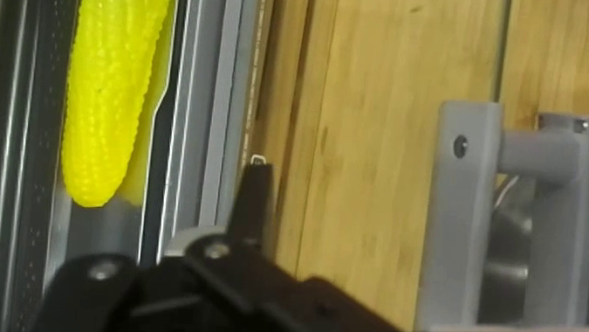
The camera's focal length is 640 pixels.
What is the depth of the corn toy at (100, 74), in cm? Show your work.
Actual span: about 4.8 cm
Edge pixels: (69, 70), (149, 82)
Span in pixels = sqrt((149 - 69)^2 + (82 - 70)^2) = 81 px
Depth = focal length * actual span / span in pixels = 640 * 4.8 / 81 = 37.9 cm
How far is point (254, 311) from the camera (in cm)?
9.4
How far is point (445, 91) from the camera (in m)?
0.31
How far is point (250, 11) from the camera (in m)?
0.34
